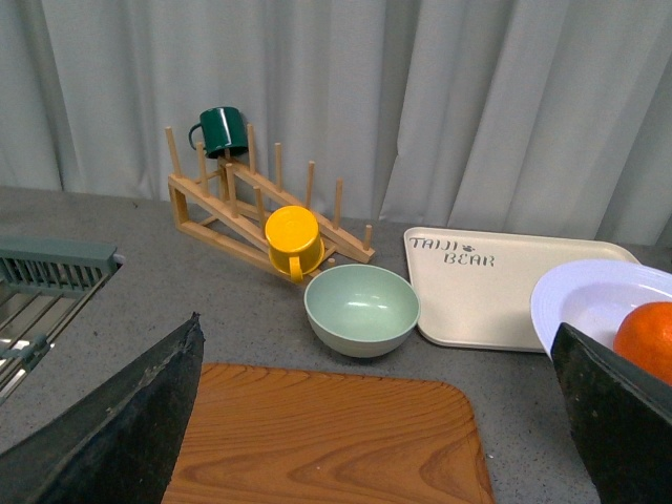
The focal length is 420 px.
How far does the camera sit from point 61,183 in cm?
82.3

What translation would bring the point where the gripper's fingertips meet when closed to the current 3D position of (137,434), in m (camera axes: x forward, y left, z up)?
(-0.030, 0.045, -0.012)

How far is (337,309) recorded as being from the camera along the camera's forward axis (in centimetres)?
53.7

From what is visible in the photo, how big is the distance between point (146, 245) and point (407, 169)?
0.449 metres

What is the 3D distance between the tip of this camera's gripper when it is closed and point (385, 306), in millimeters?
443

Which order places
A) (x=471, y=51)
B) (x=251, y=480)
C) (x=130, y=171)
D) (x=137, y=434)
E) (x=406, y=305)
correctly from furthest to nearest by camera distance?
1. (x=130, y=171)
2. (x=471, y=51)
3. (x=406, y=305)
4. (x=251, y=480)
5. (x=137, y=434)

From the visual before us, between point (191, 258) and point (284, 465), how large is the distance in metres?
0.379

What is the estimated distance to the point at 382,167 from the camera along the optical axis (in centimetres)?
73.3

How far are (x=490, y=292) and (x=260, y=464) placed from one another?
0.405 metres

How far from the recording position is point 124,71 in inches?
27.20

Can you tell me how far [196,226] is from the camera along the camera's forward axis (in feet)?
2.289

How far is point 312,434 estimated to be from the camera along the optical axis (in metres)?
0.397

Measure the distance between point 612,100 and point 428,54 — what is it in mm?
286

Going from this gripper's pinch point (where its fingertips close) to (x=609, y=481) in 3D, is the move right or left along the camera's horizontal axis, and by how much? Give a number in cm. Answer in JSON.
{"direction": "right", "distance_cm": 4.4}

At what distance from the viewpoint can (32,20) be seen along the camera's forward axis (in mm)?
668

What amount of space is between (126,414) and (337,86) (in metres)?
0.650

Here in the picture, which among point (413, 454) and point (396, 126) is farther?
point (396, 126)

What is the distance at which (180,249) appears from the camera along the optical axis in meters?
0.671

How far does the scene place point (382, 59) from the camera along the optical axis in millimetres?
635

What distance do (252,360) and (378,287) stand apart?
18.3cm

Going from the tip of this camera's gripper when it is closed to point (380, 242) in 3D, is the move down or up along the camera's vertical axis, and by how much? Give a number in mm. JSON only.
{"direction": "up", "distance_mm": 46}

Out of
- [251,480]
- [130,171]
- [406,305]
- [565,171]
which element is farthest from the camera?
[130,171]

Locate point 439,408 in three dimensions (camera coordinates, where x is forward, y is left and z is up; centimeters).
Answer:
(42.9, -10.7, -15.5)

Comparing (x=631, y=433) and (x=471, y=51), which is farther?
(x=471, y=51)

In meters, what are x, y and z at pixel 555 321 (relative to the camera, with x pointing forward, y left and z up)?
(0.401, -0.213, -0.061)

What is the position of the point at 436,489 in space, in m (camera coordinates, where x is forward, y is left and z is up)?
(0.359, -0.087, -0.200)
